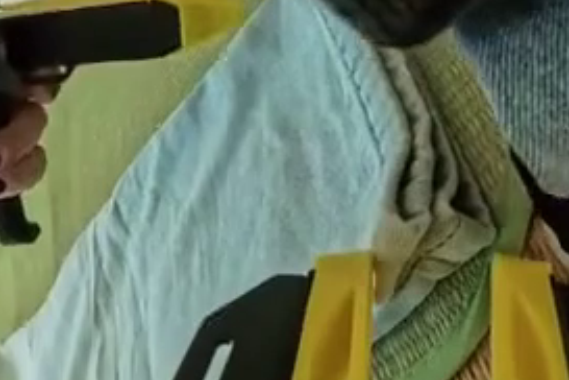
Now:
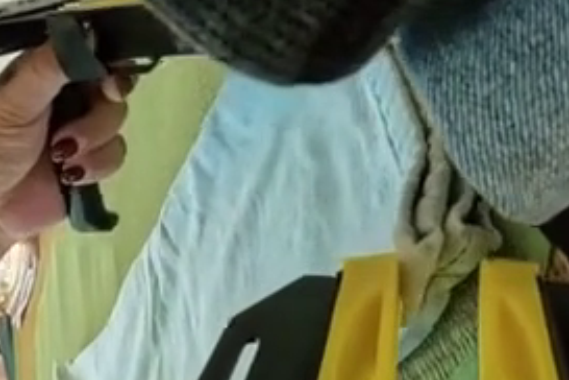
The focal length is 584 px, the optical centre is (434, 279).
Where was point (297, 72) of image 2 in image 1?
[403, 33]
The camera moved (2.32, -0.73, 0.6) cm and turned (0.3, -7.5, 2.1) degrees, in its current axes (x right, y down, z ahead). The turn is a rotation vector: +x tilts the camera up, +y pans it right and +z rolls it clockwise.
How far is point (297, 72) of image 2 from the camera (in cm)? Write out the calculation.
Same point in image 1: (403, 33)
Lens distortion: too large to triangulate
Estimated depth ≈ 7.4 cm
